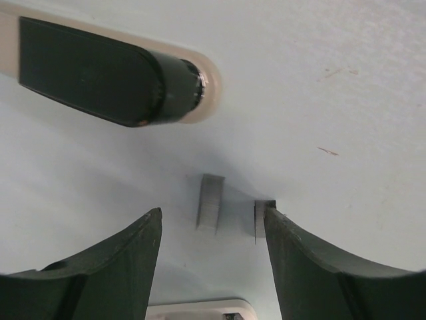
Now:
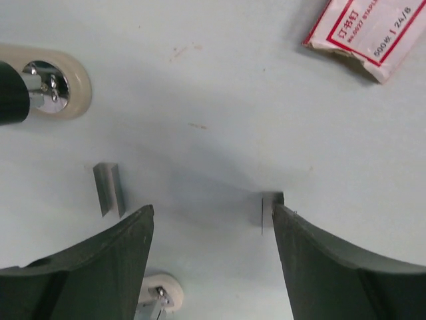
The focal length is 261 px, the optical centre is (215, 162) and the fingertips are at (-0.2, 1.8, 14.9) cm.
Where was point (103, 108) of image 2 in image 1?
[225, 117]
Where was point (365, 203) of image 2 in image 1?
out of view
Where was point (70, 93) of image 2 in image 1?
[203, 97]
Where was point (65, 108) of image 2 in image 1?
[193, 111]
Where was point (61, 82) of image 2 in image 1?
[200, 85]
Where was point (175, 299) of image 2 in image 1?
out of view
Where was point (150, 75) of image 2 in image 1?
[291, 91]
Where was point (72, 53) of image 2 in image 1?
[213, 56]
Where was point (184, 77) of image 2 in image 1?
[328, 99]
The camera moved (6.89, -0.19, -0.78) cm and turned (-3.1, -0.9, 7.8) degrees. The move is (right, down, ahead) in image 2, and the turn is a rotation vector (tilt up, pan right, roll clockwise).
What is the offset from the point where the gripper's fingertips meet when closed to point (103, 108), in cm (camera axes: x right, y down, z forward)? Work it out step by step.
Same point in image 1: (225, 117)
Lens distortion: small
Without the rotation = (225, 117) rotated by (3.1, 0.9, -7.8) degrees = (222, 101)
Shift in x = 222 − 103 = 119 px
Pixels from centre = 222 − 215 = 7 px
Depth = (focal length × move right − pixels from centre × move ahead) ÷ shift = (261 × 6.89 − 7 × (-0.78)) ÷ 119 = (1798.29 − (-5.46)) ÷ 119 = 1803.75 ÷ 119 = 15.2 cm
Right of the camera = (x − centre x) × depth ÷ focal length = (103 − 215) × 15.2 ÷ 261 = -6.5 cm
Down from the camera = (y − centre y) × depth ÷ focal length = (108 − 162) × 15.2 ÷ 261 = -3.1 cm
From the fingertips = (right, down, depth) − fingertips = (-6.5, -3.1, 15.2) − (-0.2, 1.8, 14.9) = (-6.3, -4.9, 0.3) cm
If I closed now, would that point be between the fingertips? no
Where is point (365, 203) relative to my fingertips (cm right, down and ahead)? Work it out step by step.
Same point in image 1: out of view, so can't triangulate
Estimated depth ≈ 14.5 cm
Right of the camera = (x − centre x) × depth ÷ focal length = (365 − 215) × 14.5 ÷ 261 = 8.3 cm
Down from the camera = (y − centre y) × depth ÷ focal length = (203 − 162) × 14.5 ÷ 261 = 2.3 cm
From the fingertips = (right, down, depth) − fingertips = (8.3, 2.3, 14.5) − (-0.2, 1.8, 14.9) = (8.5, 0.5, -0.4) cm
If I closed now, would that point be between the fingertips? no
